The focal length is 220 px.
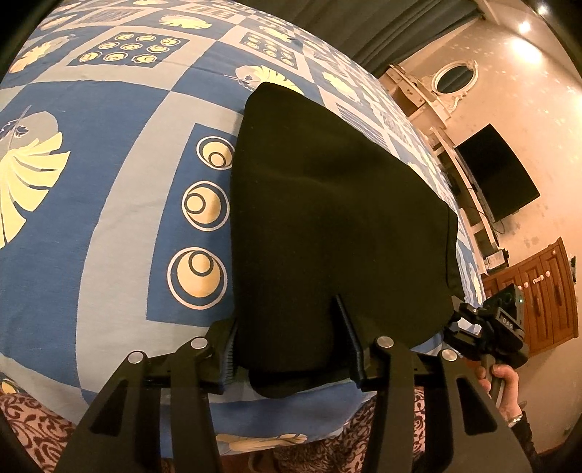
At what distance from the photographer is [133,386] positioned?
0.04 m

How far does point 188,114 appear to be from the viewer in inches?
6.44

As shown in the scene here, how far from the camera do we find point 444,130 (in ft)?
5.92

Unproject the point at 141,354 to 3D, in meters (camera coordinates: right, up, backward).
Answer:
(-0.056, -0.043, -0.061)

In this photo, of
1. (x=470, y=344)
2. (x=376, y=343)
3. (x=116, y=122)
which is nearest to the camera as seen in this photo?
(x=376, y=343)

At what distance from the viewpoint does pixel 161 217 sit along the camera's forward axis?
118 mm

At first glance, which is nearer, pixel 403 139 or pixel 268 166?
pixel 268 166

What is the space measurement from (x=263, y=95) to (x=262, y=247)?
15.4 cm

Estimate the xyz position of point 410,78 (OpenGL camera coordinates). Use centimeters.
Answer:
(156.4, 210.0, -207.8)

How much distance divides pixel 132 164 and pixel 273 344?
5.56 inches

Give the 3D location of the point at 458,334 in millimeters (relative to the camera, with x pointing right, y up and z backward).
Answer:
(250, -142, -239)

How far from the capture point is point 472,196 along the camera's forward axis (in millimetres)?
1278

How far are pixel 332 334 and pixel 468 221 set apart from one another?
1.82 metres

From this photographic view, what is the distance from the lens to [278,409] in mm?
106

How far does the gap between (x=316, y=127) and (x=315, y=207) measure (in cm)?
9.1

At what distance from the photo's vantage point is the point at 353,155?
18.8cm

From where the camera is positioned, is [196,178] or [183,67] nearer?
[196,178]

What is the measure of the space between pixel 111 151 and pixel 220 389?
0.16 m

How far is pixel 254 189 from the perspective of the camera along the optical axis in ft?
0.43

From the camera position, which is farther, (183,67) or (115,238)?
(183,67)

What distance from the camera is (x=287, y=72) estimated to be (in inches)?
13.57

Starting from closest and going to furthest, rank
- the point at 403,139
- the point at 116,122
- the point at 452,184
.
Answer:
the point at 116,122, the point at 403,139, the point at 452,184

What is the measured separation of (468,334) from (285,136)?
355 mm
